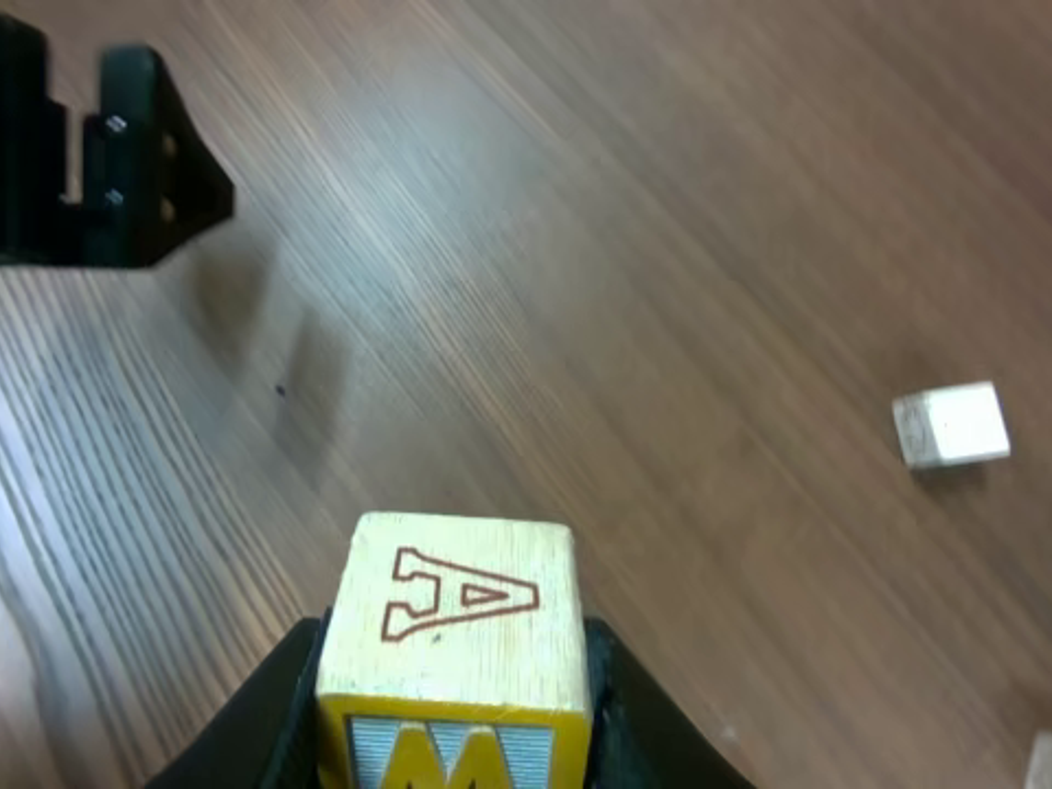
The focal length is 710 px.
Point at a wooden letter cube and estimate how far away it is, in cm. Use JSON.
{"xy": [452, 660], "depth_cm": 7.9}
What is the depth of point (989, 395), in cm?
30.4
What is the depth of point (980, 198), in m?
0.35
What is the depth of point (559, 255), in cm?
35.7
